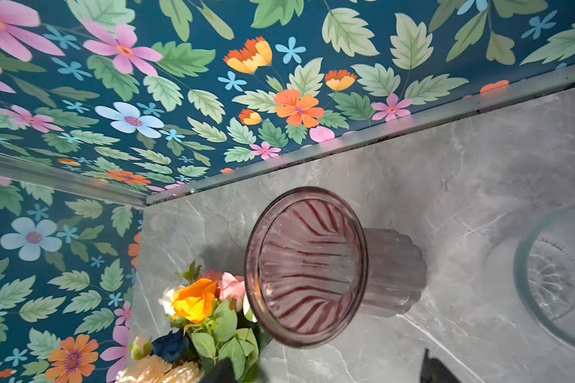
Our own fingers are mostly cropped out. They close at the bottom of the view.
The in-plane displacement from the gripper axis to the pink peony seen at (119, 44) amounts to 0.224 m left and 0.125 m up.
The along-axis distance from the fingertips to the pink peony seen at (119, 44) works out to 0.280 m.
